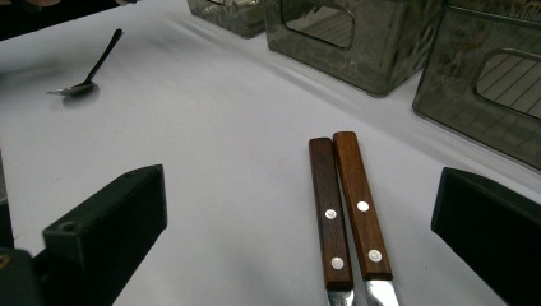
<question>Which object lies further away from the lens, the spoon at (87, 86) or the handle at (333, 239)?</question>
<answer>The spoon is deeper.</answer>
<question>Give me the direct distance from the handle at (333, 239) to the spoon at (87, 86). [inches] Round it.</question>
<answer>11 inches or so.</answer>
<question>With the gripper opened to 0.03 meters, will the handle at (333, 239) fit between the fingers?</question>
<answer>yep</answer>
